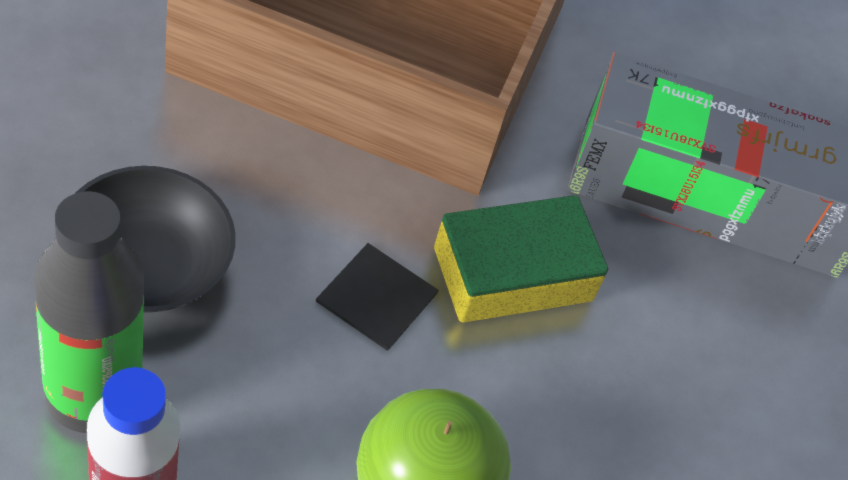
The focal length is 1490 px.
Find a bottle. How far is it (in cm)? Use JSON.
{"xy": [133, 430], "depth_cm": 71.9}
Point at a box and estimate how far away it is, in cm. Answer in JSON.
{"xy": [717, 164], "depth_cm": 91.7}
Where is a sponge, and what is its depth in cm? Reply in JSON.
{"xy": [519, 258], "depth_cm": 89.3}
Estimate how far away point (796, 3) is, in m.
1.114
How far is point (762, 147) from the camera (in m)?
0.930
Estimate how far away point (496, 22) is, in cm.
104.8
